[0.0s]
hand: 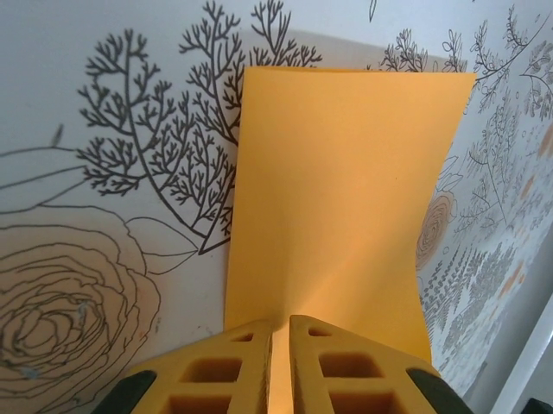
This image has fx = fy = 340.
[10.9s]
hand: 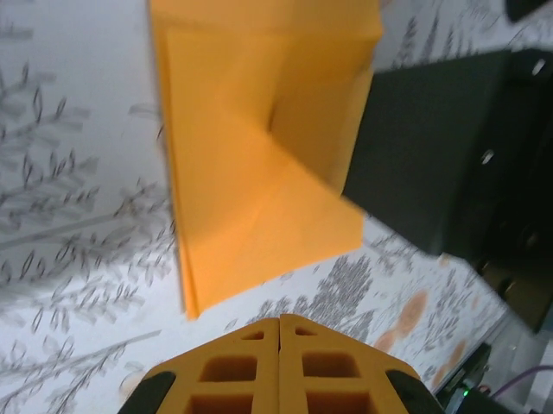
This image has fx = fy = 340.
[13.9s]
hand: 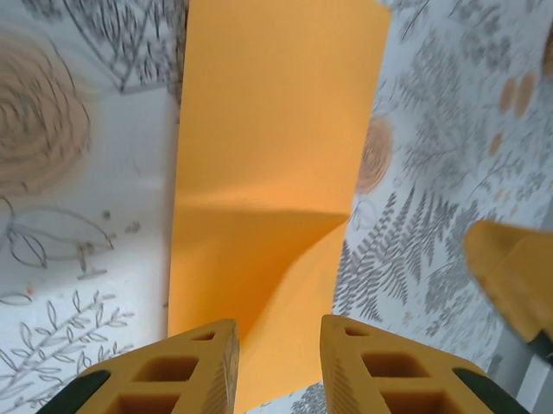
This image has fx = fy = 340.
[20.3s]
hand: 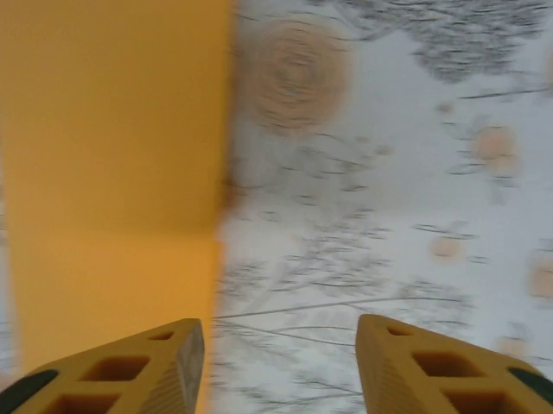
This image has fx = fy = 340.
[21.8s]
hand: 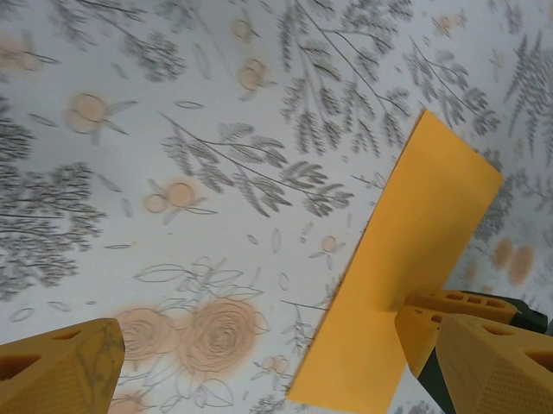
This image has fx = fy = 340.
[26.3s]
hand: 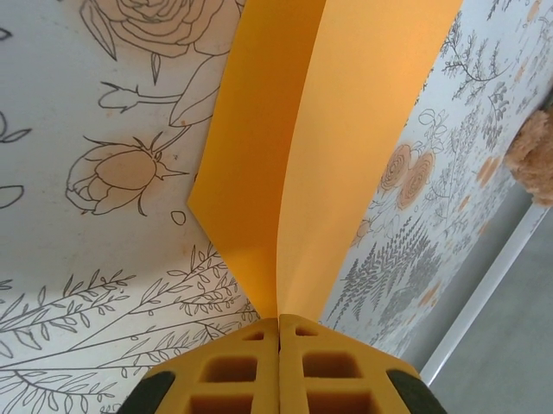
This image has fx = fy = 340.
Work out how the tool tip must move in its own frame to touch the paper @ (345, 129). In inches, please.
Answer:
Estimate: 0.8in to the right, 1.9in up and 1.5in forward.
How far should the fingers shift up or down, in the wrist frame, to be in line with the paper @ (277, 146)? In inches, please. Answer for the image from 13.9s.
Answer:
Around 1.4in up, I think.
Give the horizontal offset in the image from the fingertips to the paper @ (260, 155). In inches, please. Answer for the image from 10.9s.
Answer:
It's 0.3in to the left.
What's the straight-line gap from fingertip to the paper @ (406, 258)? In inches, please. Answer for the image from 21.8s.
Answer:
6.4in in a straight line.
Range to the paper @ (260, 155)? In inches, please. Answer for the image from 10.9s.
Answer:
4.9in or so.
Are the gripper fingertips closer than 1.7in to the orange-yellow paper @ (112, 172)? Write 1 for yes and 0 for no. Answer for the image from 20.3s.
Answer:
0
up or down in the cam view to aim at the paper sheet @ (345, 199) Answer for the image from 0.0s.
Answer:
Up, toward the paper sheet @ (345, 199).
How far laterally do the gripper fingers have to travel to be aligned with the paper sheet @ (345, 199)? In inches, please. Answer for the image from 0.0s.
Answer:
About 0.7in to the right.
